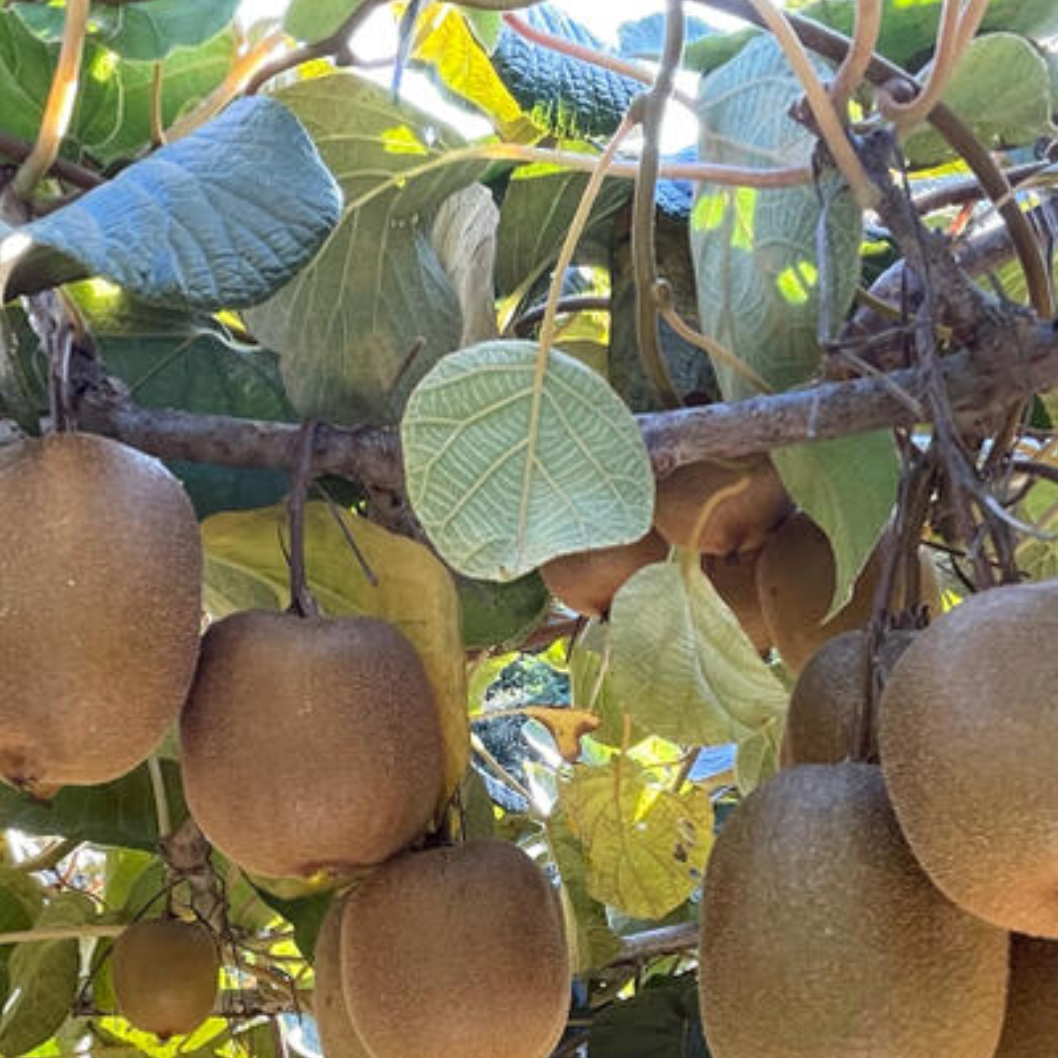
Which is nearest the camera out of the yellowing leaf located at 350,593 and the brown fuzzy kiwi located at 842,961?
Answer:
brown fuzzy kiwi
Can I get the width of the small twig located at 300,522 (mm)?
Answer:
4
Looking at the picture, what's the actual width of the pale green leaf located at 522,461 (mm)?
Answer:
52
Straight-line distance, the brown fuzzy kiwi located at 842,961 to the small twig located at 300,522 (mm)?
Answer:
146
What's the z-distance of the large green leaf located at 768,231 from the camera (mm)?
Answer:
507
